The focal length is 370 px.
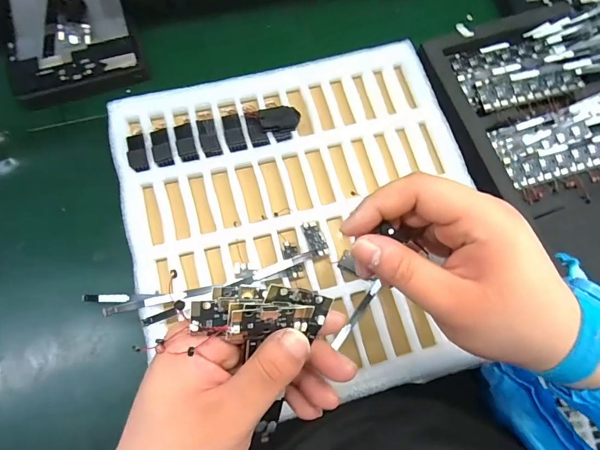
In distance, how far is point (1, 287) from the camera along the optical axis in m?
0.397

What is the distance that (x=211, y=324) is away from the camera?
191 millimetres

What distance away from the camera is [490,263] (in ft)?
0.598

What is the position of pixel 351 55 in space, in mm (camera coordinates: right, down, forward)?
(58, -190, 417)

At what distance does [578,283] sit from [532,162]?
277 mm

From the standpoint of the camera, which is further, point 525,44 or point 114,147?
point 525,44

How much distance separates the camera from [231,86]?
41.0 centimetres

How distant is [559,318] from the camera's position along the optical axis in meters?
0.182

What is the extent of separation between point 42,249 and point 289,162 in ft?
0.947

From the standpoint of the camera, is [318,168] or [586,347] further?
[318,168]

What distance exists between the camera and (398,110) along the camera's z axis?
0.416 meters

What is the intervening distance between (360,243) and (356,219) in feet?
0.043

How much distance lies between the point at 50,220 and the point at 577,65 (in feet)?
2.159

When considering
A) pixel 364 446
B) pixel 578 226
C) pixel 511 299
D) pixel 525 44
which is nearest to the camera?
pixel 511 299

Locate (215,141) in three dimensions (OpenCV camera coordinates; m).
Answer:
(-0.088, -0.087, 0.387)

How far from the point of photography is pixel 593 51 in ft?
1.521

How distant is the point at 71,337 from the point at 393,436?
325 millimetres

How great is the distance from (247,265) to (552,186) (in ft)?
1.198

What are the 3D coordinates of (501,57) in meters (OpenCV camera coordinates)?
(0.254, -0.210, 0.467)

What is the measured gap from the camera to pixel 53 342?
0.380m

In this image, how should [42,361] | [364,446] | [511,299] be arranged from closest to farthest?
[511,299] → [364,446] → [42,361]

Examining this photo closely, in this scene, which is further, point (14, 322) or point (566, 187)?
point (566, 187)

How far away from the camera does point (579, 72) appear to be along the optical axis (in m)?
0.463
